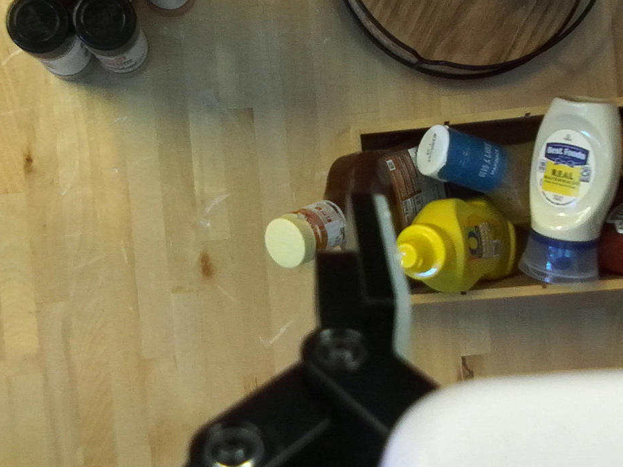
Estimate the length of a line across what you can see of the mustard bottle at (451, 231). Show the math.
True span ≈ 7.1 cm
Edge pixels: (439, 200), (472, 286)
Apparent span = √((472 - 439)² + (286 - 200)²) = 92 px
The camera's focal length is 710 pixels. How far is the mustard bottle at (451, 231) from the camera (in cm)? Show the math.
Depth = focal length × true span / apparent span = 710 × 7.1 / 92 = 54.8 cm
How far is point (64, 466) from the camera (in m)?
0.61
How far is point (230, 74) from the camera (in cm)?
62.1
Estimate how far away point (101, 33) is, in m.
0.50
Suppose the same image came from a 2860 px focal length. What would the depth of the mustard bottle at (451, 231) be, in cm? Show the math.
Depth = focal length × true span / apparent span = 2860 × 7.1 / 92 = 220.7 cm
